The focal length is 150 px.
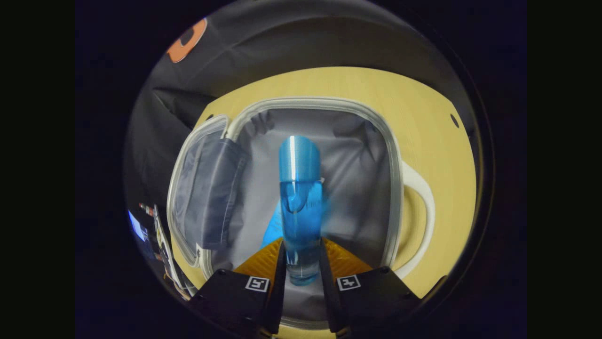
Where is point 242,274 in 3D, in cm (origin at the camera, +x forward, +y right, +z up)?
(7.0, -3.2, -5.9)

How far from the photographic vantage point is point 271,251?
0.373 ft

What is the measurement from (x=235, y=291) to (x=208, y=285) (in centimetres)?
1.7

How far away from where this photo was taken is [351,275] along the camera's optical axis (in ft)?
0.233

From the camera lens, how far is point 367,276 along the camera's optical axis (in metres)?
0.065

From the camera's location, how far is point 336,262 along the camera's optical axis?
0.093 meters

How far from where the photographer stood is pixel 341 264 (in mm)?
88

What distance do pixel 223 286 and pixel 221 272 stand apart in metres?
0.013

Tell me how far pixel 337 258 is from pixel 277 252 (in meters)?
0.048

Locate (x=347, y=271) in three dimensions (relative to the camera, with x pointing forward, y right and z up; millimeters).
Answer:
(79, 31, -62)

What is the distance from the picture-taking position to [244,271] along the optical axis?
0.259ft

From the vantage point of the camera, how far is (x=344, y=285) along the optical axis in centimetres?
6.1

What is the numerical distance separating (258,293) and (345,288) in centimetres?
4.3

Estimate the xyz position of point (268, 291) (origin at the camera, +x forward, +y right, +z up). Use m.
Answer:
(0.060, -0.015, -0.063)

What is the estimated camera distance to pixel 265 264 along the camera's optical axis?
0.091m

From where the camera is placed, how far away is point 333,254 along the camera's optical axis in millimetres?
104
